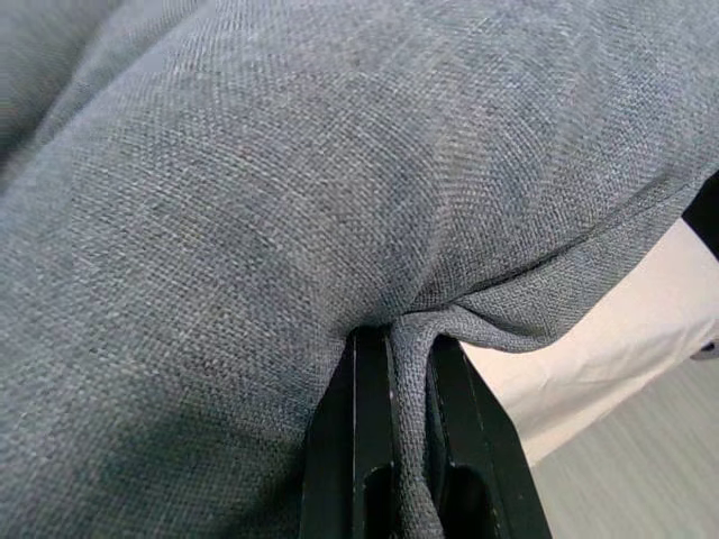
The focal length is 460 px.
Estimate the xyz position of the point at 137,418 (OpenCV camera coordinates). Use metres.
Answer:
(-0.030, 0.021, 0.062)

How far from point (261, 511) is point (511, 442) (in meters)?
0.043

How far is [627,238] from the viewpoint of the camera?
0.350 ft

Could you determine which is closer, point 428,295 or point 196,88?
point 196,88

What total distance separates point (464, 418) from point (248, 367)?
0.111 feet

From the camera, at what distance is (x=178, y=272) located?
0.063 metres

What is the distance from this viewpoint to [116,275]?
0.063 meters

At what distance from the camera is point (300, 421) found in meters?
0.077

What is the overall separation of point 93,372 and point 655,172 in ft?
0.362

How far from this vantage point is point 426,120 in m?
0.071

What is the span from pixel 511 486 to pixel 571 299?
5.7cm

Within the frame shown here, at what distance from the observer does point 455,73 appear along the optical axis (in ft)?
0.241

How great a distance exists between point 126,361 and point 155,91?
1.62 inches

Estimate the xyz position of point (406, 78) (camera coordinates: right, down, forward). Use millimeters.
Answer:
(7, -29, 71)

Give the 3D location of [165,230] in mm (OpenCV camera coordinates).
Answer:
(-27, -5, 64)

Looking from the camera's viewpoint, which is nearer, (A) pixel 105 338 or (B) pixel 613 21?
(A) pixel 105 338

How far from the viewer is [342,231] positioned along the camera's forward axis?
0.228ft

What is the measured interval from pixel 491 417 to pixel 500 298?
34 millimetres

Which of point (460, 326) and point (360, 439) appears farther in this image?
point (460, 326)

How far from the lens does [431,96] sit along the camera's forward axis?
0.072 m

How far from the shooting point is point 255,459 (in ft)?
0.243
